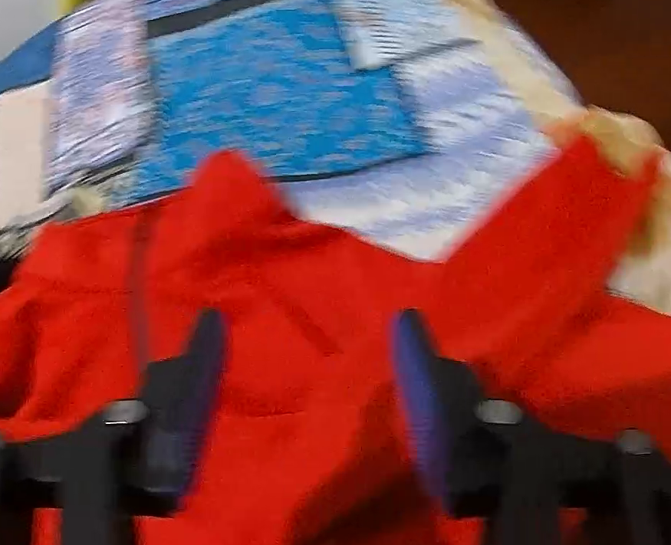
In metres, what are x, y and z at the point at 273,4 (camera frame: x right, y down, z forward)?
(-0.068, -0.301, 0.472)

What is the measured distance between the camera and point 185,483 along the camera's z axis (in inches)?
2.79

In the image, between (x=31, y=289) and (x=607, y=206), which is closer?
(x=607, y=206)

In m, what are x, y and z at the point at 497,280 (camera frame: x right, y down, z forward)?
(0.088, 0.006, 0.249)

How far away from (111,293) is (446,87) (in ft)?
1.063

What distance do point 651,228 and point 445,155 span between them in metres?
0.171

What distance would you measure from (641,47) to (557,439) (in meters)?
1.267

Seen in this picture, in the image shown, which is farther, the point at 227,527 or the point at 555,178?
the point at 555,178

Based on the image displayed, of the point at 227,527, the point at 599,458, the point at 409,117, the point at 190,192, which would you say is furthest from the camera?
the point at 409,117

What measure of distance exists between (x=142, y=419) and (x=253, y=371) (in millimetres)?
204

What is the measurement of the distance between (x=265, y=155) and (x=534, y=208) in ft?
0.754

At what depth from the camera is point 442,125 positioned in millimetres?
372

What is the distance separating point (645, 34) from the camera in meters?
0.928

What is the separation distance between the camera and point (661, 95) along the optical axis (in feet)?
2.812

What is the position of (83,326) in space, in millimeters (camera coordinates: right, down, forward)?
(-181, 44, 310)

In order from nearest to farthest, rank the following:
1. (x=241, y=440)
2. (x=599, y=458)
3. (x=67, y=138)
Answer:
1. (x=599, y=458)
2. (x=241, y=440)
3. (x=67, y=138)

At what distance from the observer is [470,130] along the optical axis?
358 mm

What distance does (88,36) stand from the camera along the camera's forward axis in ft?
1.707

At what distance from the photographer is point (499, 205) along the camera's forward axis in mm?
268

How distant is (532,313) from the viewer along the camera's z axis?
22.4 centimetres

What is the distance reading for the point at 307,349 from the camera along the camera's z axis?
27.9 cm

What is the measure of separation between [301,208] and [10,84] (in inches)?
20.30
